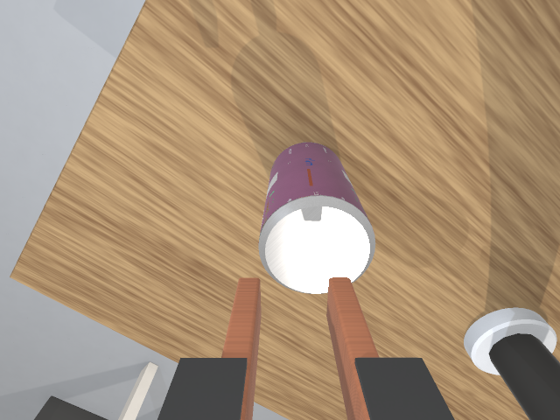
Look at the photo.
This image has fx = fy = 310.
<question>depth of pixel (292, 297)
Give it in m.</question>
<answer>Approx. 0.343 metres.</answer>
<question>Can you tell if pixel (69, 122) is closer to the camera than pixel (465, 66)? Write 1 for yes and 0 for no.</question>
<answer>0</answer>
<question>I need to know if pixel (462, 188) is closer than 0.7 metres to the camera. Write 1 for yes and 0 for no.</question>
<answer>1</answer>
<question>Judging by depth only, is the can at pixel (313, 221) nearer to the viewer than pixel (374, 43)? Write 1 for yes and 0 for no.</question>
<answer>1</answer>
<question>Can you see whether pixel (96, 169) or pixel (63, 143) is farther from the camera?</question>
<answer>Pixel (63, 143).</answer>
